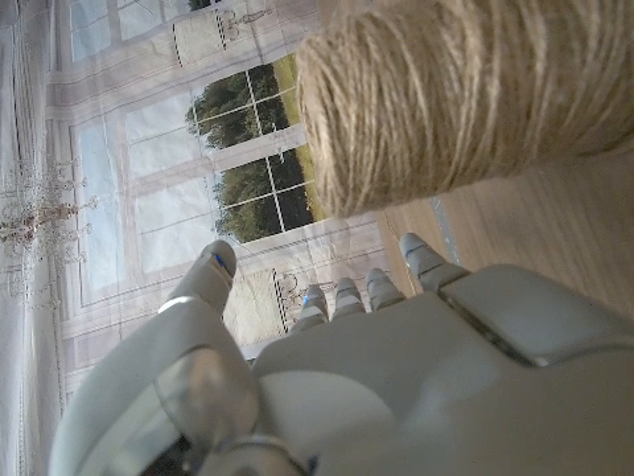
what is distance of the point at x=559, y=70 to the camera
Roughly 9 centimetres.

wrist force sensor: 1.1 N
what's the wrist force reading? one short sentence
The wrist force sensor reads 1.1 N.

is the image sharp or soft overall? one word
Soft

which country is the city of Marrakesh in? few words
It's in Morocco

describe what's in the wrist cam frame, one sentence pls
A grey robot hand reaches toward a big roll of brown twine on a wooden surface, with a backdrop showing windows, trees and a chandelier behind it.

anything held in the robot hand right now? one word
Nothing

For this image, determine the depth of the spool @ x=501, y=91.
Roughly 9 centimetres.

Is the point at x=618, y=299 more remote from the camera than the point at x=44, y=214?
No.

